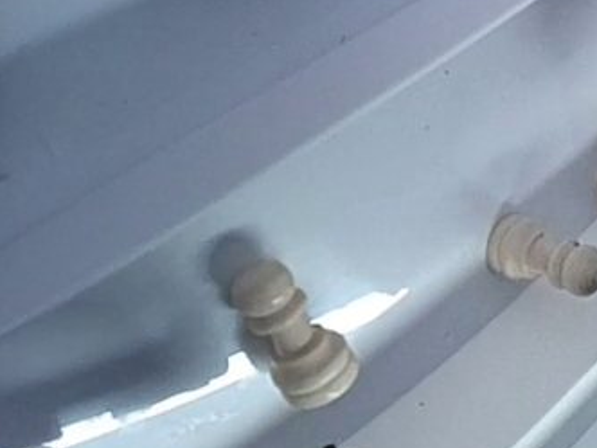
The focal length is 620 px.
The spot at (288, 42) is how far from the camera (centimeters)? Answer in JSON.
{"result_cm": 10.6}

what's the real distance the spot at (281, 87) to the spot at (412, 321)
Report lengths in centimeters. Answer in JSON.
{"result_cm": 6.3}

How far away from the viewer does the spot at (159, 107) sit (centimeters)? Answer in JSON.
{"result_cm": 9.7}

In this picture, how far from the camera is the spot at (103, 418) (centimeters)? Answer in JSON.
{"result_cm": 10.6}

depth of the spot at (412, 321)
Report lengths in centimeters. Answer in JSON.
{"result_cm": 13.7}

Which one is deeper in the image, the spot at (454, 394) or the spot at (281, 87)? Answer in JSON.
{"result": "spot at (454, 394)"}

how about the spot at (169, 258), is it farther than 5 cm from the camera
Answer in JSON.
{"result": true}

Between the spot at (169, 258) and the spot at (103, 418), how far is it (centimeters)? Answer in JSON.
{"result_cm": 3.3}

